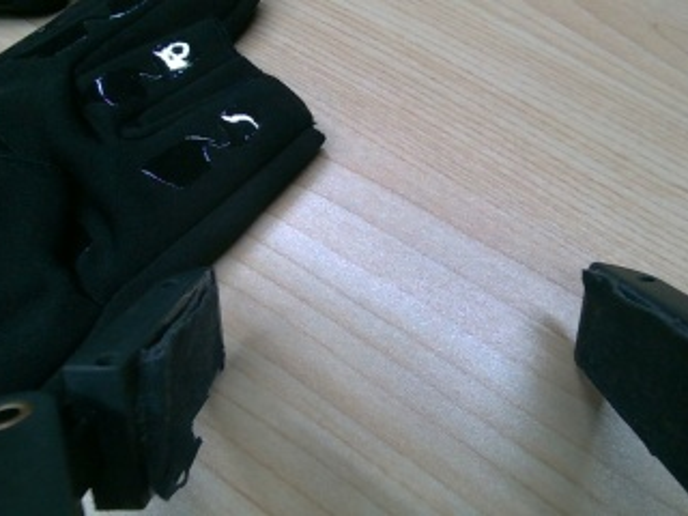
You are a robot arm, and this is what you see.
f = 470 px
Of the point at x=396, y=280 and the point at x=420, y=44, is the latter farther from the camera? Yes
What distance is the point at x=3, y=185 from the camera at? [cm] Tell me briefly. 10.6cm or so.
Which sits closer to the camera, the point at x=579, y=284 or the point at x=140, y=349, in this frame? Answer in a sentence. That would be the point at x=140, y=349.
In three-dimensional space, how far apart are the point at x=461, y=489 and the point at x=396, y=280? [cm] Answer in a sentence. It's about 4.7cm.
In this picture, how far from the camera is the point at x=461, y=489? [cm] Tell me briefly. 9.3cm.
